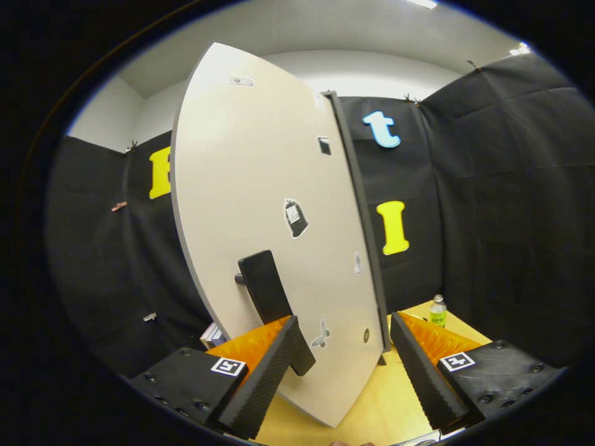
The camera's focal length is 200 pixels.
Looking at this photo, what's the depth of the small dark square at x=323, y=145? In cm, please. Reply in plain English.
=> The distance between the lens and the small dark square at x=323, y=145 is 34.0 cm.
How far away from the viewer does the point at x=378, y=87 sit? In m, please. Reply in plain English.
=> In camera coordinates, the point at x=378, y=87 has a depth of 0.984 m.
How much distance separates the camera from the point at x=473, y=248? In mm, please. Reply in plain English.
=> The distance from the camera to the point at x=473, y=248 is 744 mm.
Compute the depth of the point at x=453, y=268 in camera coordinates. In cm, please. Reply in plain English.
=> Measured from the camera, the point at x=453, y=268 is 87.8 cm away.
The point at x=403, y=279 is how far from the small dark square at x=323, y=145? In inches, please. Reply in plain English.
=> The real-world distance between the small dark square at x=323, y=145 and the point at x=403, y=279 is approximately 38.0 in.
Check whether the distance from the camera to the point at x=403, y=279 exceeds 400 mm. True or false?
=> True.
